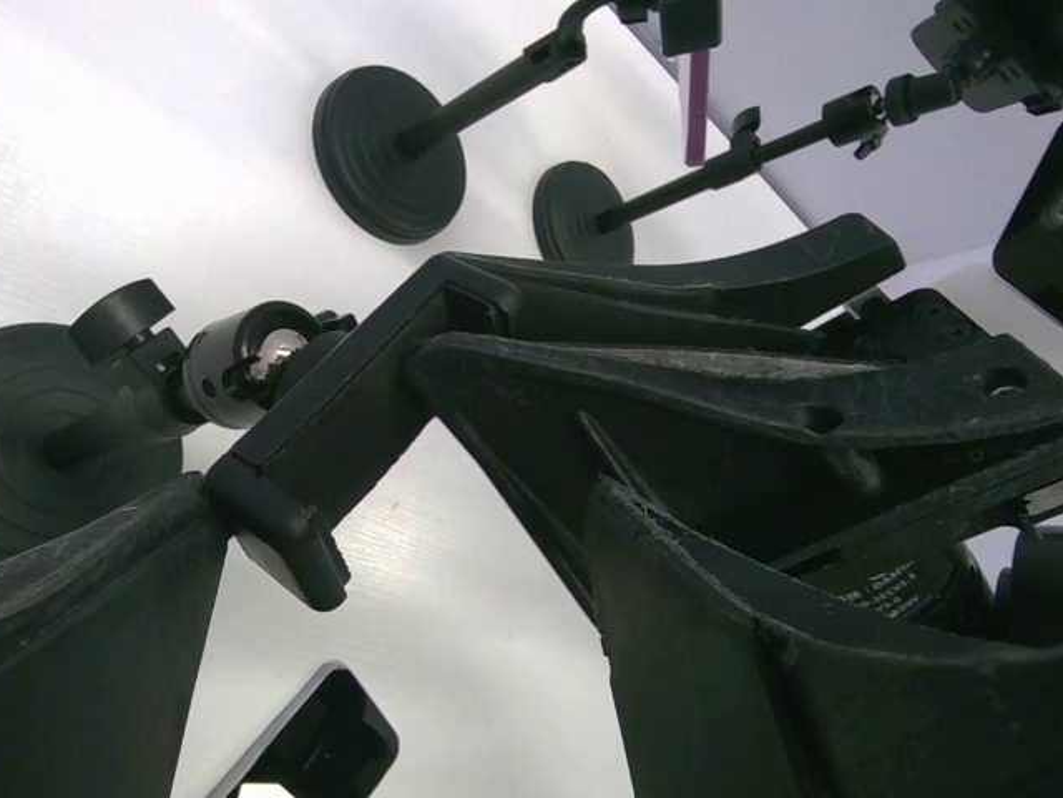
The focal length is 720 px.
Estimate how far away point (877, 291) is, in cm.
18.7
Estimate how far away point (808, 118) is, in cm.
74.5
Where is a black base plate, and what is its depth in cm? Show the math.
Pixel: (397, 195)
Opposite edges: (346, 73), (431, 236)
Size in pixels = sqrt((431 - 346)**2 + (236 - 73)**2) = 184 px
True size ~ 10.9 cm
Distance = focal length * true size / size in pixels = 720 * 10.9 / 184 = 42.7 cm
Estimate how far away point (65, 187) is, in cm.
33.2
